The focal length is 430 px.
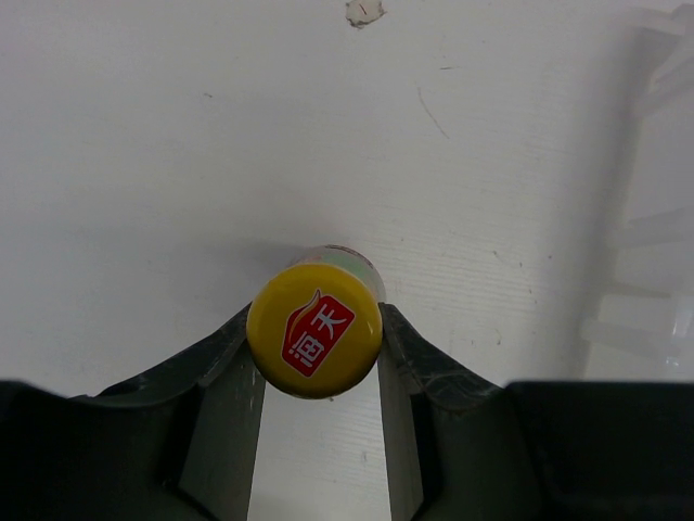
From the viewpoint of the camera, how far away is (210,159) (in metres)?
0.294

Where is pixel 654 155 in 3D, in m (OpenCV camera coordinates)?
(0.212, -0.073, 0.282)

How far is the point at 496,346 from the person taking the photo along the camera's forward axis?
287 millimetres

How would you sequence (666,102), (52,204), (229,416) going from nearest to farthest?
(229,416), (666,102), (52,204)

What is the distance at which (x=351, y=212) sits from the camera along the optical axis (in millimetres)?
291

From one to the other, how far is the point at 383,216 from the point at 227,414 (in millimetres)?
256

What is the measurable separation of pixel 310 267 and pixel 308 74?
22.5 centimetres

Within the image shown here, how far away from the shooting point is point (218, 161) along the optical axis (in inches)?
11.58

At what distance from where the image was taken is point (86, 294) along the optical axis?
0.296 metres

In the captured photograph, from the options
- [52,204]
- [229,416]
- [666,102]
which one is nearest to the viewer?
[229,416]

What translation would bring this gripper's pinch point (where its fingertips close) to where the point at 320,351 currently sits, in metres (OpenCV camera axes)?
(0.001, 0.005, -0.041)

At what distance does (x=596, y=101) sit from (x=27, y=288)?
0.415 meters

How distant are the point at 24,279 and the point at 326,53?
26.5cm

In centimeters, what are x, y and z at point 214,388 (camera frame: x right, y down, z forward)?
(-2.2, 2.2, 7.6)

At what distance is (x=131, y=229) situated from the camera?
0.295 m

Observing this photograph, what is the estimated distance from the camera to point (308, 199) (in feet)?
0.957

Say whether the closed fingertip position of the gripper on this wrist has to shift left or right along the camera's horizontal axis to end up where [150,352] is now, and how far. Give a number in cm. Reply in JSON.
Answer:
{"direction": "left", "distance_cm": 12.5}

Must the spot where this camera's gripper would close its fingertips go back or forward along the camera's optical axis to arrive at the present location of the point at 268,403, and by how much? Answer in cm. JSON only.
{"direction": "back", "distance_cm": 8.6}

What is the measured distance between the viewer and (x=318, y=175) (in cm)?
29.2

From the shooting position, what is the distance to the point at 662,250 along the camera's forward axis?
233 millimetres

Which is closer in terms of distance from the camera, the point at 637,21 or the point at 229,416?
the point at 229,416

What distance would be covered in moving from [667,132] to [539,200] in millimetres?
94

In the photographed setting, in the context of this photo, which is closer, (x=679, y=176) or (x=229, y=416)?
(x=229, y=416)

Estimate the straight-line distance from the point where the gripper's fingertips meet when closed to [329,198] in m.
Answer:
0.155

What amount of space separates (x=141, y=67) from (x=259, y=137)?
0.098 metres

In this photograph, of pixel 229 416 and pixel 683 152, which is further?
pixel 683 152

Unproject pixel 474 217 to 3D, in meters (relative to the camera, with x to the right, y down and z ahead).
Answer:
(0.092, -0.032, 0.288)
